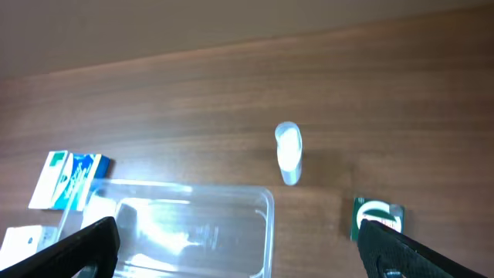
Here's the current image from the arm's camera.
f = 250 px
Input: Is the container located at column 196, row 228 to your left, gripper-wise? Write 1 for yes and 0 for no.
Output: 1
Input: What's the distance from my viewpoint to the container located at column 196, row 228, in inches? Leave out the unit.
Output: 16.5
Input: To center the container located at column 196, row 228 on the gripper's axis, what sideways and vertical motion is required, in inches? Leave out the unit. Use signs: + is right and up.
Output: (-3.3, -9.5)
